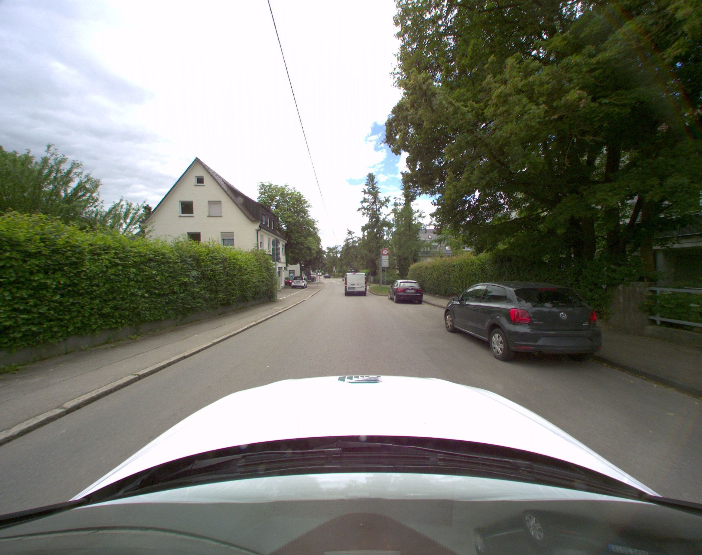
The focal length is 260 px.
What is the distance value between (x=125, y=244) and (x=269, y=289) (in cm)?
958

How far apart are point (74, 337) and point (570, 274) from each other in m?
12.0

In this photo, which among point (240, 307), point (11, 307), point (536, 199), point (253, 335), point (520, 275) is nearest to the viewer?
point (11, 307)

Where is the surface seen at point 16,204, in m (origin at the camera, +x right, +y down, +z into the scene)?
(-15.91, -3.32, 12.32)

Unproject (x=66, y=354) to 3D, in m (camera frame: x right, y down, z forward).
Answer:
(-5.51, 1.47, 5.00)

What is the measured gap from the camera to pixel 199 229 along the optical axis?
23217mm

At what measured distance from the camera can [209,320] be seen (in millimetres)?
9350

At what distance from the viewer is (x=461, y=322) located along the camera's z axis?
6.47 metres

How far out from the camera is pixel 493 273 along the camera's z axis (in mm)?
11557

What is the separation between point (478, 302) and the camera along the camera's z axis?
5.79m

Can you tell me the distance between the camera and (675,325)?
5.69 m

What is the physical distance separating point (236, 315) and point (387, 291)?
1368 centimetres

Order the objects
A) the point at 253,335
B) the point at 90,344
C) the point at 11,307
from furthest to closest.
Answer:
the point at 253,335 > the point at 90,344 > the point at 11,307

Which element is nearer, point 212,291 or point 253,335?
point 253,335

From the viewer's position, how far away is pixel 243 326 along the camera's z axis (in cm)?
857

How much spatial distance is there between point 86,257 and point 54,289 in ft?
2.89

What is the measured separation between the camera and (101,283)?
558 cm

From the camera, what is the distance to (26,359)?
4.45m

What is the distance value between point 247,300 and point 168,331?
609 centimetres

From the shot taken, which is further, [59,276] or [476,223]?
[476,223]

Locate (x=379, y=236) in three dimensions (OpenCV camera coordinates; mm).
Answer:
(2515, -4213, 28377)

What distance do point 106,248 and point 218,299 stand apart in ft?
14.8

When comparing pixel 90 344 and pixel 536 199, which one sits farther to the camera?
pixel 536 199
